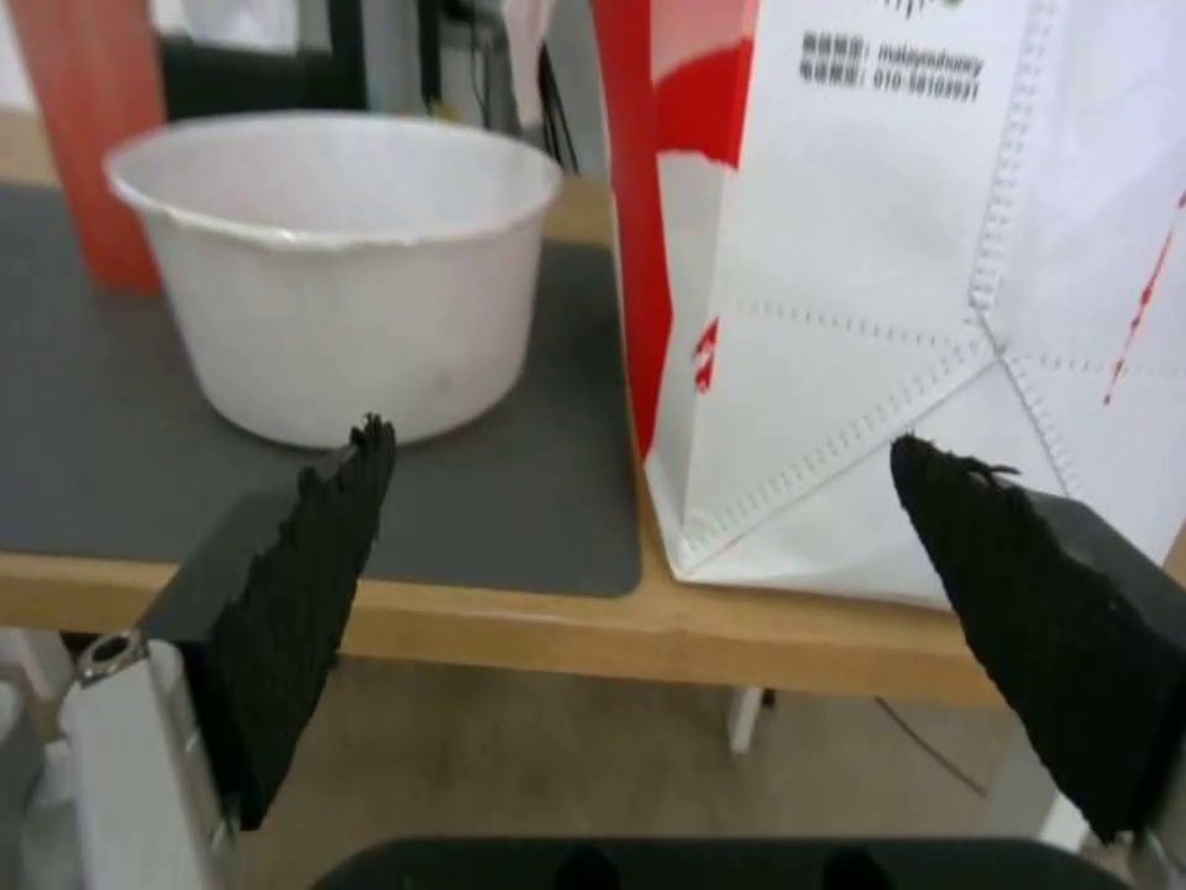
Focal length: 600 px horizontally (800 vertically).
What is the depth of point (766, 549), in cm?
25.8
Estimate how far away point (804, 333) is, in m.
0.226
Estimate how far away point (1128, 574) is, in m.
0.078
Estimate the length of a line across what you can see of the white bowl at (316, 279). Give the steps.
True span ≈ 18.0 cm
Edges: (162, 279), (536, 279)
Span in the image = 536 − 162 = 374 px
